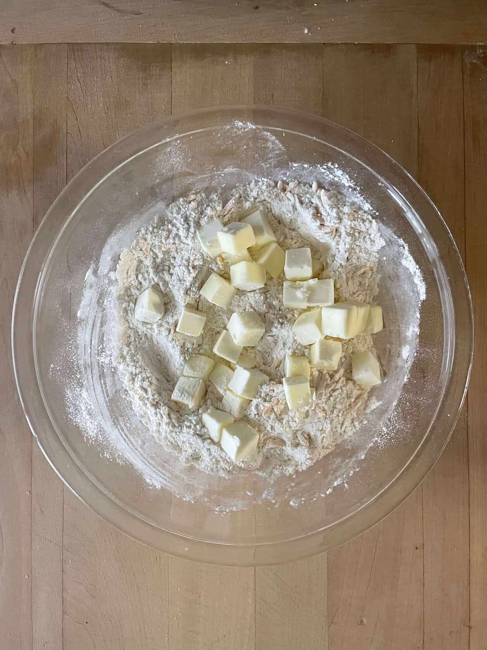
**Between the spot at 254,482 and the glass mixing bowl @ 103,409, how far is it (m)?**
0.100 m

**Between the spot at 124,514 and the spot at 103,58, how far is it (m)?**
0.269 m

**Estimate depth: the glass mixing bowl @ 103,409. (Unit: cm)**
34.8 cm

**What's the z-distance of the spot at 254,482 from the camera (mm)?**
341 mm

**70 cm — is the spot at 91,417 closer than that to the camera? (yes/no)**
yes

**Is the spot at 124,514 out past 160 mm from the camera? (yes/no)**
yes

